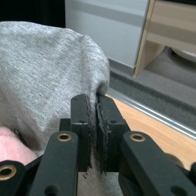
what depth is point 23,76 at
Measure in millimetres.
Answer:
158
Range to point 111,122 in millimetres?
Answer:
80
Measure how much further back point 119,40 is relative to point 9,133. Measure in millimetres.
Answer:
1279
How much further from the camera does point 173,110 appear to be than point 185,138 in millimetres?
Answer:
880
Determine whether point 51,64 is located at a distance greater than 330 mm from the camera. True or false?
Answer:
False.
